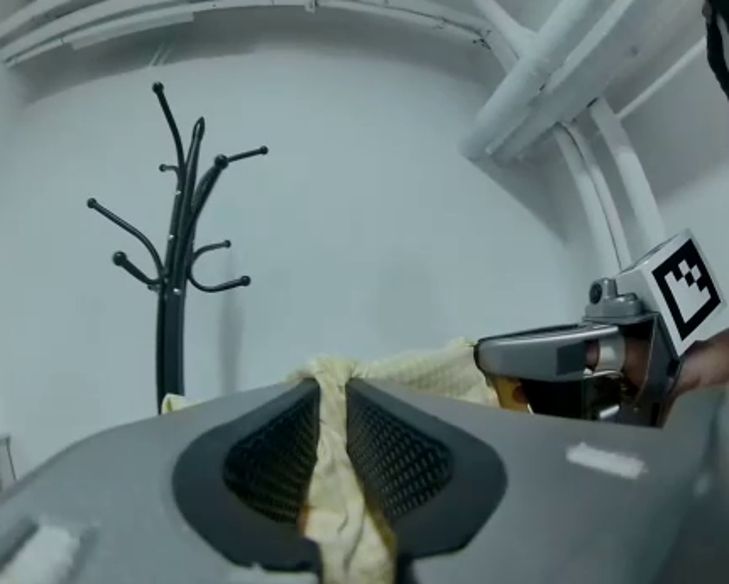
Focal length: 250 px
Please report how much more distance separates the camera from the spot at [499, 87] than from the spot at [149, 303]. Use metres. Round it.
0.14 m, approximately.
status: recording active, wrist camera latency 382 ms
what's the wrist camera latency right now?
the wrist camera latency is 382 ms.
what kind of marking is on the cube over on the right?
a black and white square fiducial pattern
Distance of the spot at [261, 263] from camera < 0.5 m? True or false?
False
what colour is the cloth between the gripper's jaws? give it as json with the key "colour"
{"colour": "pale yellow"}
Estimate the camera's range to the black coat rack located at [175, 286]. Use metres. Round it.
0.36 m, roughly.
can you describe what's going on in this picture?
a grey gripper is in the foreground with some pale yellow fabric held between its dark textured pads, and another gripper-like device is at the right with someone's hand partly visible behind it. a coat rack with curved arms stands against a plain wall, and pipes run along the top of the room.
